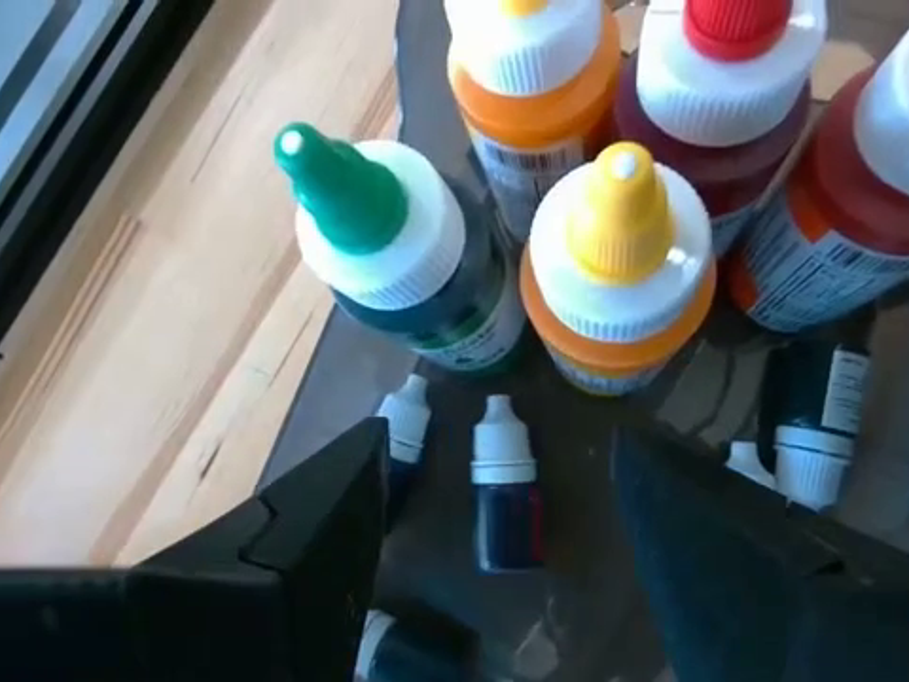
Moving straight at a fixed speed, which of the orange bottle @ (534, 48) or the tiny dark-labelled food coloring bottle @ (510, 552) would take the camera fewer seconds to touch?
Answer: The orange bottle
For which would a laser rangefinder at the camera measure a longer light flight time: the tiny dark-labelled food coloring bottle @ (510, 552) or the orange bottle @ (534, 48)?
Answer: The tiny dark-labelled food coloring bottle
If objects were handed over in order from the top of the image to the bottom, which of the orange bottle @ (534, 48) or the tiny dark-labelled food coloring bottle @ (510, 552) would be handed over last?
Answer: The tiny dark-labelled food coloring bottle
